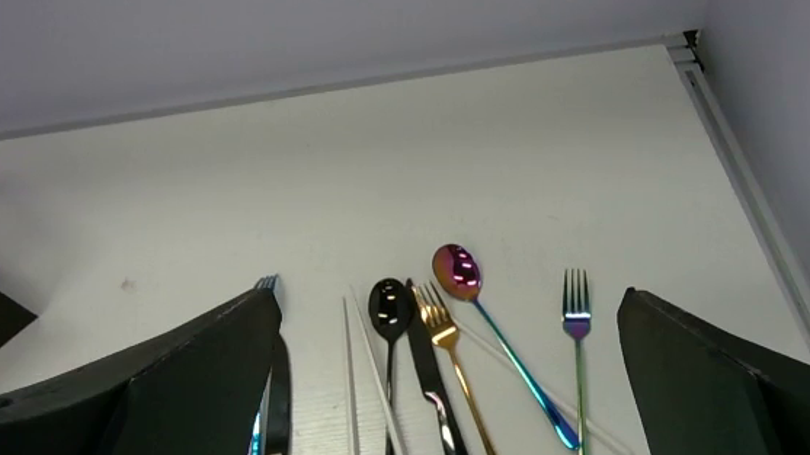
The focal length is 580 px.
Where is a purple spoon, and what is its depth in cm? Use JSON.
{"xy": [457, 271], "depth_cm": 51.2}
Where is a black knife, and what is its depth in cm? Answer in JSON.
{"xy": [422, 343], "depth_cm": 49.4}
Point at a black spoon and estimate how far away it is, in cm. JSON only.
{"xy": [389, 300], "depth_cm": 50.4}
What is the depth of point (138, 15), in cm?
65.9
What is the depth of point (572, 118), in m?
0.636
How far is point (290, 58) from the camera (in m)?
0.717
